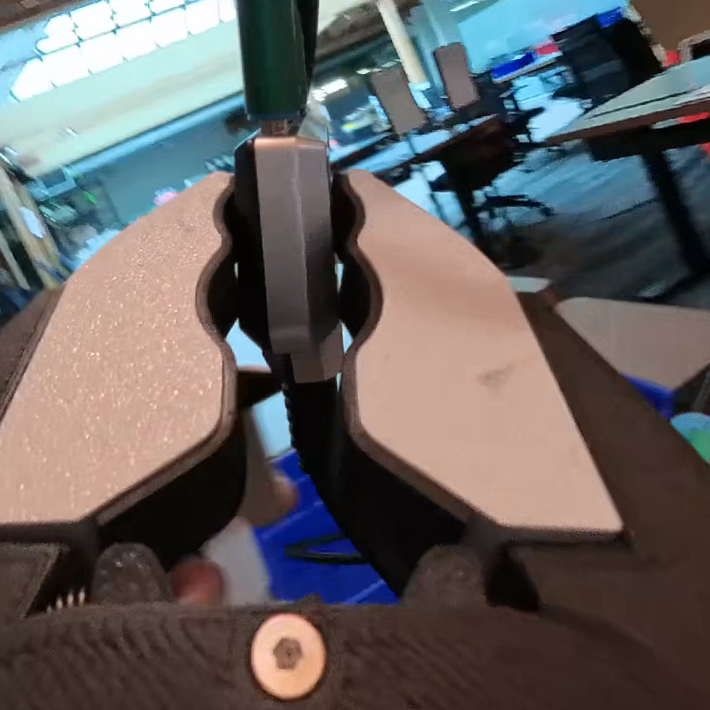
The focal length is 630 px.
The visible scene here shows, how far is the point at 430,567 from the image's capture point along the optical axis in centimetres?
6.6

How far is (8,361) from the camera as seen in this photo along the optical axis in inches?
3.10

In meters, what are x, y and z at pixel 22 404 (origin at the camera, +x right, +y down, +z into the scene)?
(-0.040, 0.005, 0.075)

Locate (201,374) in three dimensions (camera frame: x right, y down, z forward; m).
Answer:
(-0.020, 0.002, 0.081)

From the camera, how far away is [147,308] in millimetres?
88

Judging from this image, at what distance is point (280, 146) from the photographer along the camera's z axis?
4.13 inches

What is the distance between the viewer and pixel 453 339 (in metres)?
0.089

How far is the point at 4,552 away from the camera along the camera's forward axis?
63 mm

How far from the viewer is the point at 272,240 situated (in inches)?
4.27

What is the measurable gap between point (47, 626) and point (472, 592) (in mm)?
37

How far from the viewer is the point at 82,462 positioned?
70mm

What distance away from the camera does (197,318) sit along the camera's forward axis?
0.288 ft

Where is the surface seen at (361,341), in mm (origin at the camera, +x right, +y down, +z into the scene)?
(0, -3, 87)

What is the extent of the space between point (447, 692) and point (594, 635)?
1.6 centimetres
